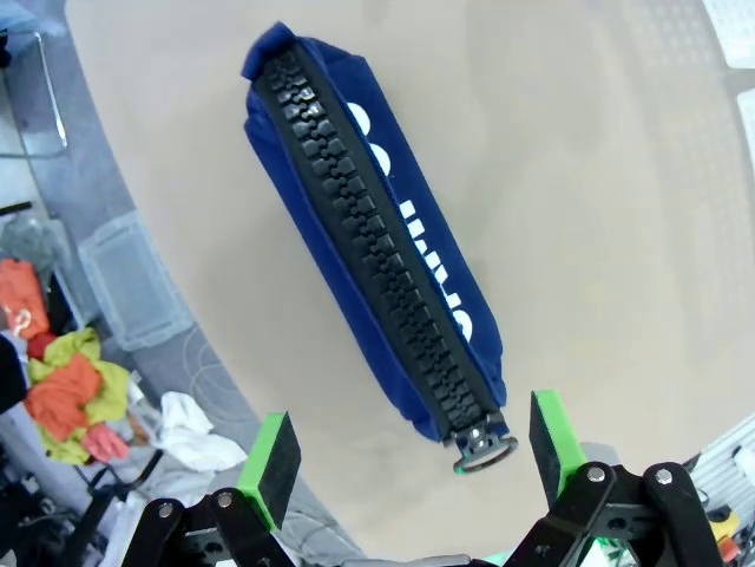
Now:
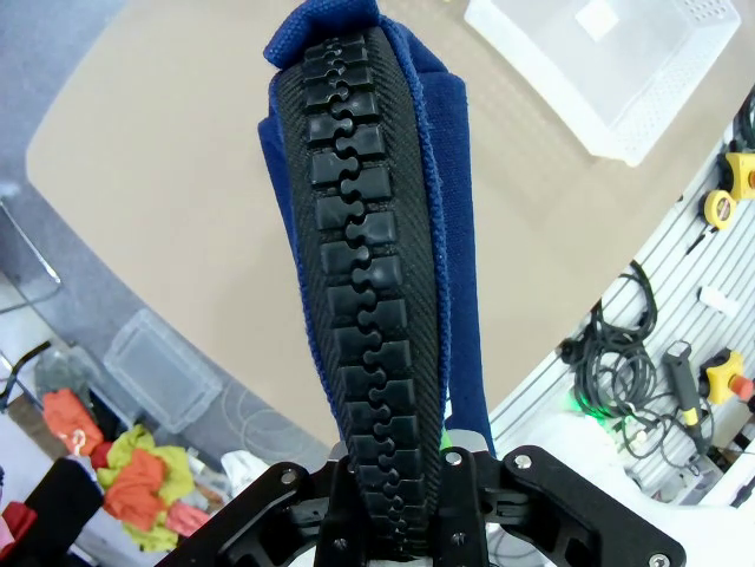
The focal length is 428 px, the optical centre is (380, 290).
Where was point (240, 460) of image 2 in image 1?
[181, 403]
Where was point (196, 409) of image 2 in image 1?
[156, 335]
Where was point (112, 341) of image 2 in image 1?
[96, 230]
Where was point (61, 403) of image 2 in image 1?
[18, 276]
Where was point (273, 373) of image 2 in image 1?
[310, 424]
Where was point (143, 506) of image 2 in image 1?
[64, 415]
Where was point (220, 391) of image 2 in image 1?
[188, 327]
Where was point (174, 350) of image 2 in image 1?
[157, 265]
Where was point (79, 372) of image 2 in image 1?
[49, 251]
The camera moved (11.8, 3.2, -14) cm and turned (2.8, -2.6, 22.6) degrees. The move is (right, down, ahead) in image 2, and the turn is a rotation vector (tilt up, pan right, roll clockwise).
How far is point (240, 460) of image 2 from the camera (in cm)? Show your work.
Match in image 1: (181, 403)
Lens distortion: too large to triangulate
Depth by eye ≈ 139.7 cm
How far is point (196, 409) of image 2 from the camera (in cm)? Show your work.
Match in image 1: (156, 335)
Lens distortion: too large to triangulate
Depth by eye ≈ 138.1 cm
